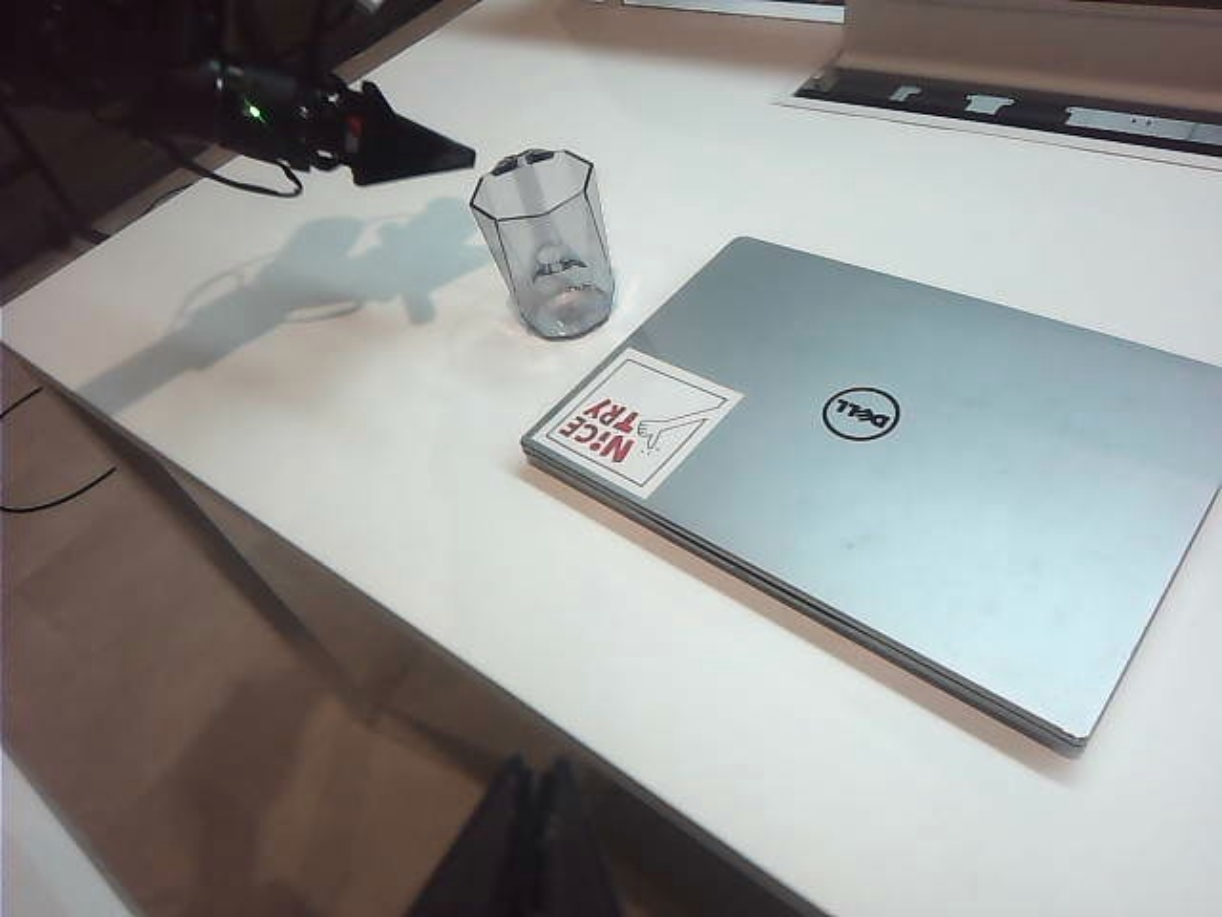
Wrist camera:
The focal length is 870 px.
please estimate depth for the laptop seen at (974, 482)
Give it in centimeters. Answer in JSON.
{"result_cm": 42.6}
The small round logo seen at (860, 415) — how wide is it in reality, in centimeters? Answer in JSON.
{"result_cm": 4.0}
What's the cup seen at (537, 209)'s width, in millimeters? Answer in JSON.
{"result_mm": 72}
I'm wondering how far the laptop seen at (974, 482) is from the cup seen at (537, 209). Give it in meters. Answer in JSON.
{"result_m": 0.326}
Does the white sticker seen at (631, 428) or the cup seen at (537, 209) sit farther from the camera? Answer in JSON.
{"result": "cup"}
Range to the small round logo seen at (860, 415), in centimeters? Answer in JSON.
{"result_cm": 47.1}
